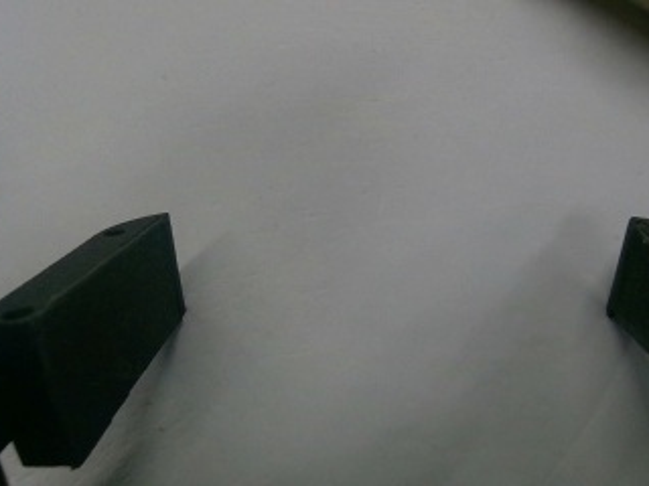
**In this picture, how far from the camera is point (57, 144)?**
It's roughly 119 mm from the lens.

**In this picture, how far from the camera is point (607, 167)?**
It's roughly 107 mm from the lens.

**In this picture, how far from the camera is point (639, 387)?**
It's roughly 85 mm from the lens.

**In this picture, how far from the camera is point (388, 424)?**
It's roughly 87 mm from the lens.

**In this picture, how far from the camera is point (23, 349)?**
It's roughly 57 mm from the lens.

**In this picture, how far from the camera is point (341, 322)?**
It's roughly 96 mm from the lens.

